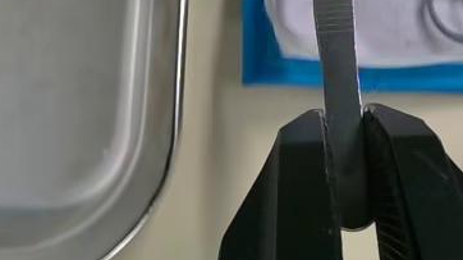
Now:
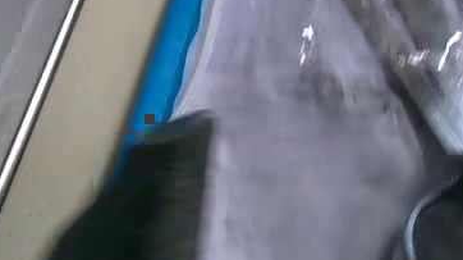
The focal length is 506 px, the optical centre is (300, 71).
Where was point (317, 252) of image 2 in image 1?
[382, 14]
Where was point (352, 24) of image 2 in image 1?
out of view
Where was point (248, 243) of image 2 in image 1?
hidden
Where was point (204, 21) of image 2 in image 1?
out of view
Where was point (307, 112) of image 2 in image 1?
out of view
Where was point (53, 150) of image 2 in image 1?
out of view
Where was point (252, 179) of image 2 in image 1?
out of view
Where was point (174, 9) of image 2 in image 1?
out of view
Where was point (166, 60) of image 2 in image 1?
out of view
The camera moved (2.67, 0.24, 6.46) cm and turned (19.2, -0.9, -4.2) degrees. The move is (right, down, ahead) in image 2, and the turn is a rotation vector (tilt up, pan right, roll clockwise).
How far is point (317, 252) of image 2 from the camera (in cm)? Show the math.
Same point in image 1: (382, 14)
Lens distortion: small
Without the rotation = (382, 14) rotated by (-19.2, 0.9, 4.2) degrees = (390, 192)
Disparity in x = 390 - 317 = 73 px
Pixels from centre = 390 - 300 = 90 px
Depth = (focal length * move right - pixels from centre * move ahead) / disparity = (506 * 2.67 - 90 * 6.46) / 73 = (1351.02 - 581.4) / 73 = 769.62 / 73 = 10.5 cm
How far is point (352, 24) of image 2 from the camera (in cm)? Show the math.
Same point in image 1: out of view, so can't triangulate
Depth by eye ~ 14.2 cm
